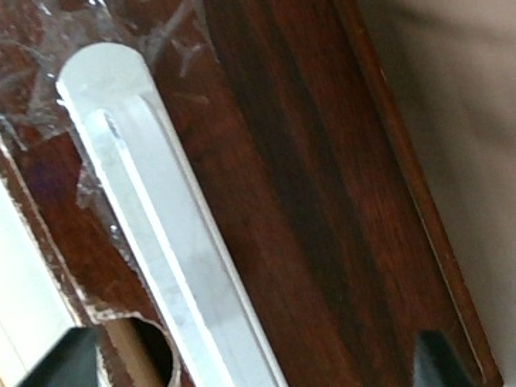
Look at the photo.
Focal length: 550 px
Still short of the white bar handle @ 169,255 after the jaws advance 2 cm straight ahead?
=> Yep.
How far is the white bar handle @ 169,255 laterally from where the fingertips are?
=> Left 3.5 cm.
